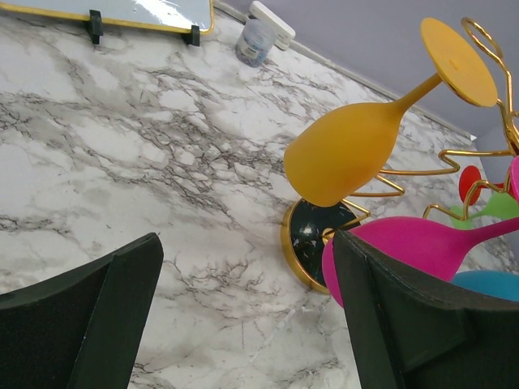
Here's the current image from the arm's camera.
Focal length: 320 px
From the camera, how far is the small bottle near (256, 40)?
approximately 0.543m
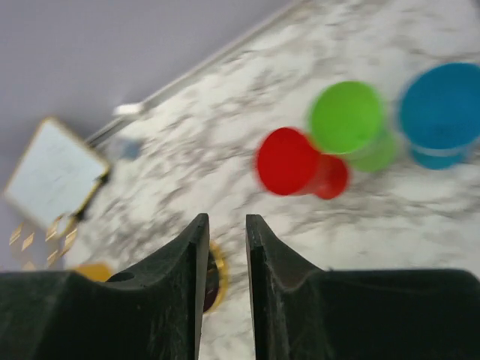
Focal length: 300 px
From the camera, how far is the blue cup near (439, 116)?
approximately 0.287m
